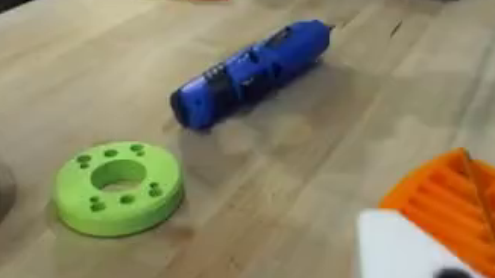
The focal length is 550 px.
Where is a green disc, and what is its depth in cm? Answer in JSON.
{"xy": [117, 181], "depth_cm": 41.8}
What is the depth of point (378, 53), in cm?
63.2
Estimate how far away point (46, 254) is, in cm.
36.2
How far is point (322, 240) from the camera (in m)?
0.389
